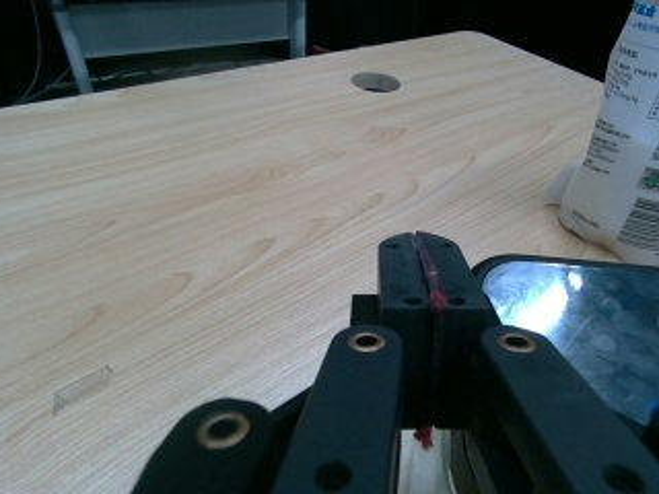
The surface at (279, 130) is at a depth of 358 mm.
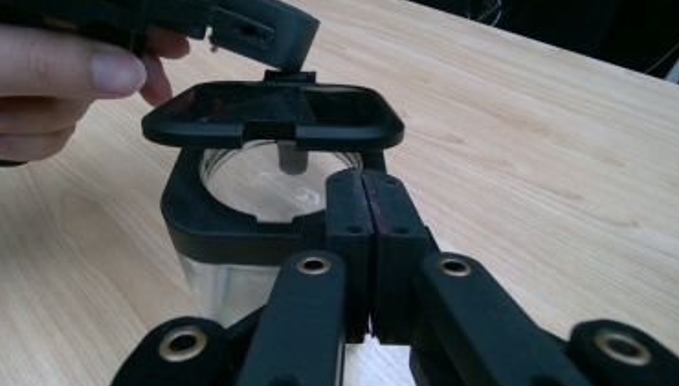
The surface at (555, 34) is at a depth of 1452 mm.
